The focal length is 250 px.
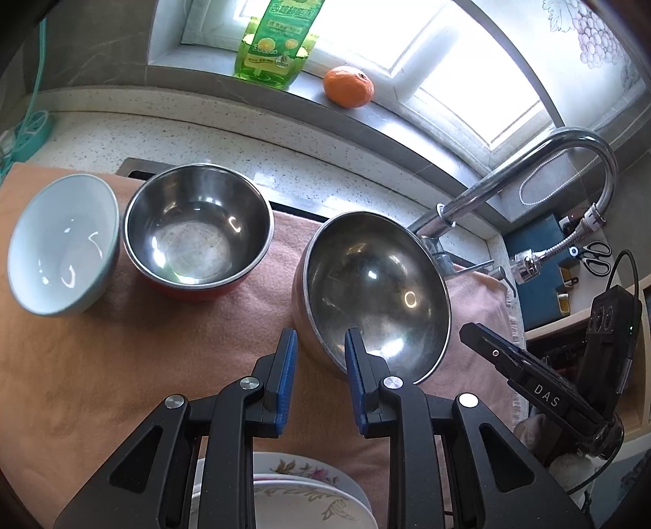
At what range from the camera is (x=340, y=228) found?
0.643 ft

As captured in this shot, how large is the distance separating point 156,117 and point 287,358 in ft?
1.304

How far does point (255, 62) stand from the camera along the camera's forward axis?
0.741 ft

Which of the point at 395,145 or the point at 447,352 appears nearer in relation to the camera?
the point at 447,352

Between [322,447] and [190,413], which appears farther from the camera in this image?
[322,447]

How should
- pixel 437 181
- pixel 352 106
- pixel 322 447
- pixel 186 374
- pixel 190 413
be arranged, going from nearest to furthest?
pixel 190 413 < pixel 186 374 < pixel 322 447 < pixel 352 106 < pixel 437 181

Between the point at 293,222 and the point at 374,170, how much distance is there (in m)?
0.210

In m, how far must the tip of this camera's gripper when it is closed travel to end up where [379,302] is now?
0.083

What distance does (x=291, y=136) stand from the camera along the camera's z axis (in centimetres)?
32.9

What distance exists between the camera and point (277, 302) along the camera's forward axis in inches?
8.36

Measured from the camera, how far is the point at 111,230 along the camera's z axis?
0.394ft

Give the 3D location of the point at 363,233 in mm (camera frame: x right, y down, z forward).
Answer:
(37, -31, 212)

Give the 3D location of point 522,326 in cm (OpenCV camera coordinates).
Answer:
(44.6, 12.7, 41.0)

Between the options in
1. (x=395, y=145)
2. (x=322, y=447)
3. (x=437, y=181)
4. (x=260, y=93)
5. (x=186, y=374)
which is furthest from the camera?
(x=437, y=181)

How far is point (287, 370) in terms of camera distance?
0.086m

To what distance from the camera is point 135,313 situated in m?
0.154

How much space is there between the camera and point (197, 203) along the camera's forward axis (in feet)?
0.607

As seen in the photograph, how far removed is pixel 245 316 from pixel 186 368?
2.57 inches

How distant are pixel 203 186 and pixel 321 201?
0.184m

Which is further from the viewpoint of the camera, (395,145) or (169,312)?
(395,145)

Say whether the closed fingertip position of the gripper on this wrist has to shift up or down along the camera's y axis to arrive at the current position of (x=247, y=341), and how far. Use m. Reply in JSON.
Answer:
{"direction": "down", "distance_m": 0.022}

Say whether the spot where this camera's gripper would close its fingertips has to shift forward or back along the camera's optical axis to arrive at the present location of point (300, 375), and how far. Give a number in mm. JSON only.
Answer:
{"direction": "forward", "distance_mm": 63}

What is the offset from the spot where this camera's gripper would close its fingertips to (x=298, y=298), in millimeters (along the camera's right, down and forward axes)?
(-13, -17, 22)

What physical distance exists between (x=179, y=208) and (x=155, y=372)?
131 mm

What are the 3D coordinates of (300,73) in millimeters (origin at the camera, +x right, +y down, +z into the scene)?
(-34, -321, 317)

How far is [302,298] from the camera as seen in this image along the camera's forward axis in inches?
5.80

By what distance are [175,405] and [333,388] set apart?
16.6cm
